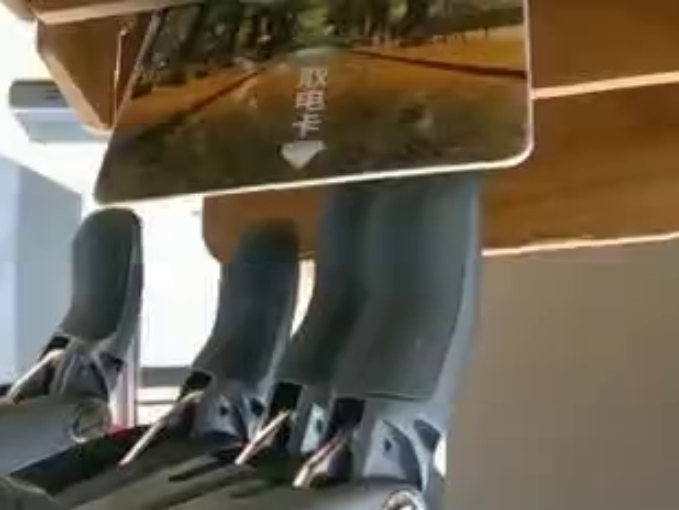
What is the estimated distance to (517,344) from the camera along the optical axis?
30.5 cm

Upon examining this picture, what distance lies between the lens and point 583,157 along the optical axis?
169 millimetres

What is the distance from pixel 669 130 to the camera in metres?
0.166

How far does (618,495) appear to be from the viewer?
273mm

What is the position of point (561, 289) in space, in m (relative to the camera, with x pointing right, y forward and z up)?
(0.072, 0.310, -0.011)

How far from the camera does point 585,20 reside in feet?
0.482

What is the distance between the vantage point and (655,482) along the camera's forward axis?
27.2 centimetres

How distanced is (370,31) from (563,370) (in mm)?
194

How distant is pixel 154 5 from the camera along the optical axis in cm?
13.9

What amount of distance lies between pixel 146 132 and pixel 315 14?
0.095 ft

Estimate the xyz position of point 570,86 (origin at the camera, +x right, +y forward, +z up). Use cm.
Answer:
(3.5, 14.3, 2.6)

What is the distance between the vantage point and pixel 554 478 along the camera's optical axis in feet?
0.922

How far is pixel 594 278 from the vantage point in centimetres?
30.8

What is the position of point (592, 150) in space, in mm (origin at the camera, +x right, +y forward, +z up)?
(45, 169, 19)
